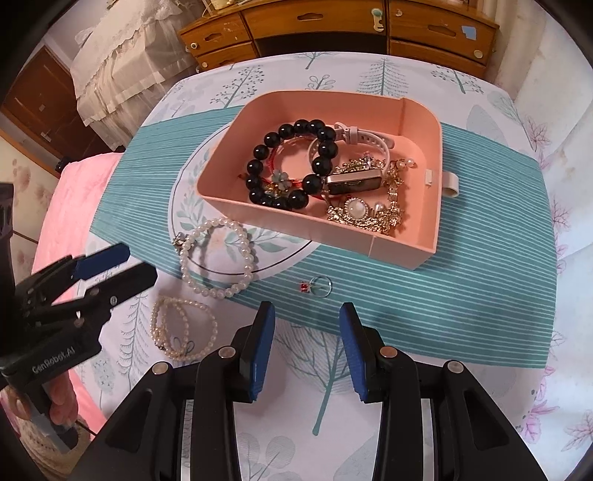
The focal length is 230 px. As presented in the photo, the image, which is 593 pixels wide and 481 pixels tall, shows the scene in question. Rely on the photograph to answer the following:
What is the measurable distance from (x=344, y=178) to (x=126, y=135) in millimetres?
1933

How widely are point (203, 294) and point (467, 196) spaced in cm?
24.5

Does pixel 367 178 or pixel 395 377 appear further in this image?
pixel 367 178

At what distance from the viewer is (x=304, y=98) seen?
7.08 inches

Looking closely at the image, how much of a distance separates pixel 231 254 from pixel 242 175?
77 millimetres

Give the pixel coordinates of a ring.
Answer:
[318,286]

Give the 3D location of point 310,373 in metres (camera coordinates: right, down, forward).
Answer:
(0.003, 0.087, 0.151)

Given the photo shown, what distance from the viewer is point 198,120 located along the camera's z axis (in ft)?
0.873

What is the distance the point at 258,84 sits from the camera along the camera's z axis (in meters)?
0.262

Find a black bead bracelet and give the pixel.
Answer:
(292,162)

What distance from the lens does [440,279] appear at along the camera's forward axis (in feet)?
0.492

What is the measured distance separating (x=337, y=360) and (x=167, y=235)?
210mm

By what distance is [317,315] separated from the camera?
6.40 inches

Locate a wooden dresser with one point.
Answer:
(333, 26)

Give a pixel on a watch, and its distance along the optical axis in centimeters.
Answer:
(353,181), 15.5 centimeters

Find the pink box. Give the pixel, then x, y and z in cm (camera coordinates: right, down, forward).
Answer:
(296, 221), at (-0.6, -2.1, 14.5)

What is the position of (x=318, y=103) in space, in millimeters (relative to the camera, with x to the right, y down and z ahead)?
(12, -143, 182)

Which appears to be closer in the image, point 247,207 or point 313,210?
point 247,207

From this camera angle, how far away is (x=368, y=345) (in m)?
0.082

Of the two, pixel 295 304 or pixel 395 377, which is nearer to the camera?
pixel 395 377

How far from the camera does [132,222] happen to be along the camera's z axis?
0.782 ft

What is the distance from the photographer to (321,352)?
0.507ft
